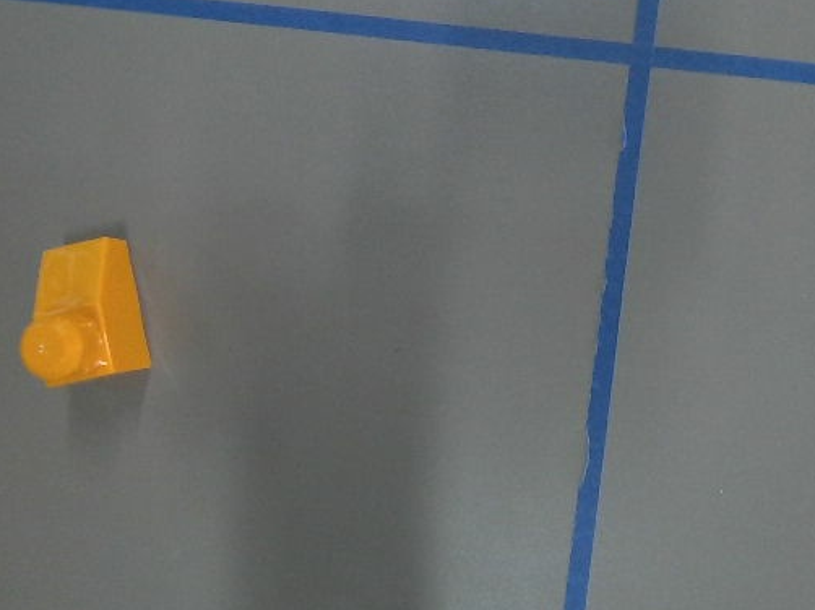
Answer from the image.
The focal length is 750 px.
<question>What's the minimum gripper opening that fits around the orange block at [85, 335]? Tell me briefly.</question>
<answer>Probably around 1.9 inches.</answer>
